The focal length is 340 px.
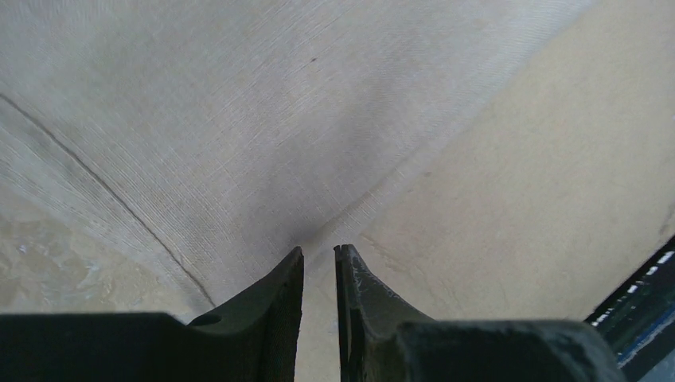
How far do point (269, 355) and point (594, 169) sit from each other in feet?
0.771

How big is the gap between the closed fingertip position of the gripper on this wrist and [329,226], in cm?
3.3

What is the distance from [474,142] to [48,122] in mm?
193

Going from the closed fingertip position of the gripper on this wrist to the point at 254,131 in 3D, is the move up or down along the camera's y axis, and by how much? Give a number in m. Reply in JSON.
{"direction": "up", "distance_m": 0.053}

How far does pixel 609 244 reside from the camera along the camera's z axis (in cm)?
24.9

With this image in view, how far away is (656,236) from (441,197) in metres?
0.201

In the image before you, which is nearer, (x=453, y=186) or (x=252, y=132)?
(x=252, y=132)

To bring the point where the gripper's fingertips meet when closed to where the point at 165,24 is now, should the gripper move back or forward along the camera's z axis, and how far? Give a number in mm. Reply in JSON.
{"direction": "back", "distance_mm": 19}

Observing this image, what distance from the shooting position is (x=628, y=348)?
30.1 cm

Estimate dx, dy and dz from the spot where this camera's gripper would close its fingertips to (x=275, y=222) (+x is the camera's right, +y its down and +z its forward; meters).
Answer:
(-0.026, -0.011, 0.022)

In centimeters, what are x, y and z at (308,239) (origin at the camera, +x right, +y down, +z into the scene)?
(-1.8, 2.4, 17.9)

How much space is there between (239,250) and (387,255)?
3.23 inches

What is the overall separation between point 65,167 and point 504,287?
0.839 ft

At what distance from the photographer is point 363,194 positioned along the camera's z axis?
178 mm

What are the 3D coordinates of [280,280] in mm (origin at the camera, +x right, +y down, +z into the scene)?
(-19, 26, 105)

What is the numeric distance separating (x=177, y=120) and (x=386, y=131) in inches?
3.72

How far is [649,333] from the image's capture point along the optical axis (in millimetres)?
300

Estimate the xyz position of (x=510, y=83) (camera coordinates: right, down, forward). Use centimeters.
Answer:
(8.8, -5.8, 17.8)

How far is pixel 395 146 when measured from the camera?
0.173 metres

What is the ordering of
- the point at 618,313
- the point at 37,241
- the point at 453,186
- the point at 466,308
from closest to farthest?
the point at 37,241, the point at 453,186, the point at 466,308, the point at 618,313

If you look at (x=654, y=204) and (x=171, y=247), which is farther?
(x=654, y=204)

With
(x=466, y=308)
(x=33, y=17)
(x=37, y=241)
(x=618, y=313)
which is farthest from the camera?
(x=618, y=313)

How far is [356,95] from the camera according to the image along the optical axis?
6.23 inches

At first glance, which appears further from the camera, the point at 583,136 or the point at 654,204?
the point at 654,204

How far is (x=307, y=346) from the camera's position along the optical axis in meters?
0.206

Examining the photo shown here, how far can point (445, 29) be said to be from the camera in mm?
157

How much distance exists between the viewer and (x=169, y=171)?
14.9 centimetres
